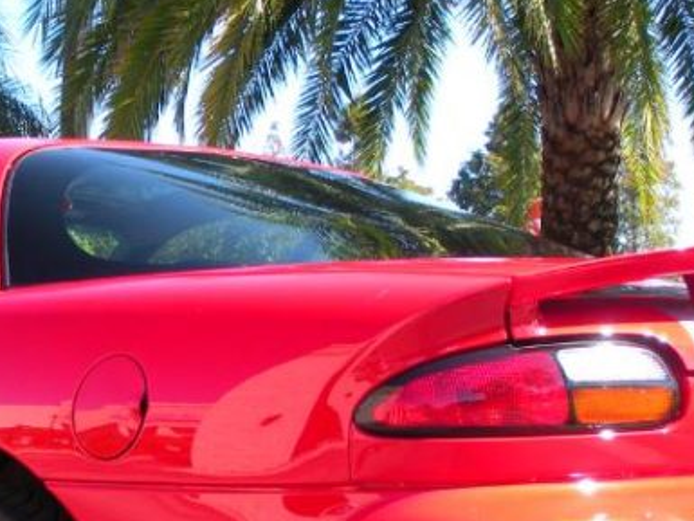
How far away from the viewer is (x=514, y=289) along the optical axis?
272 cm

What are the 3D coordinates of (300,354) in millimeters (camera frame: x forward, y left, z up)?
(2697, 79, -158)

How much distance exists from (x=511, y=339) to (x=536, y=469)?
22 centimetres

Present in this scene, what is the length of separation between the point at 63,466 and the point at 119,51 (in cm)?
649

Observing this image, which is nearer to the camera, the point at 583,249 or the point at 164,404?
the point at 164,404

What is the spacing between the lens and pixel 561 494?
2.64m

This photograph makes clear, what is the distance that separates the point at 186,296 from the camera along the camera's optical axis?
2883 mm

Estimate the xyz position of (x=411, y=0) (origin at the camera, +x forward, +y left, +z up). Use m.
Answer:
(9.48, -0.37, 1.51)

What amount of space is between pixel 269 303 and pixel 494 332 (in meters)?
0.40

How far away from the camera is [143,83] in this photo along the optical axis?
8.99 m

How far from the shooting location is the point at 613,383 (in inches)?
108

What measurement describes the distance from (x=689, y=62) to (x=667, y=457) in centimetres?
760

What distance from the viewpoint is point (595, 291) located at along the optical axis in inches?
114

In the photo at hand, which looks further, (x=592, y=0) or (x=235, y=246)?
(x=592, y=0)

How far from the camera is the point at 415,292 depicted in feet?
8.92

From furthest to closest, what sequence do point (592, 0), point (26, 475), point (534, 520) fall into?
point (592, 0) > point (26, 475) > point (534, 520)

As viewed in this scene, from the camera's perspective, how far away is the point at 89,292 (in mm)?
3052

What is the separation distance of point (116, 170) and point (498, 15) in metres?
4.96

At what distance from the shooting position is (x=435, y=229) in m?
3.66

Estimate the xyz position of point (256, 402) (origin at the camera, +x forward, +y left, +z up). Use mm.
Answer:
(2698, 152, -241)

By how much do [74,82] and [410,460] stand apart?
22.4 ft

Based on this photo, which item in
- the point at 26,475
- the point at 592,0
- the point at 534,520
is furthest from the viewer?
the point at 592,0
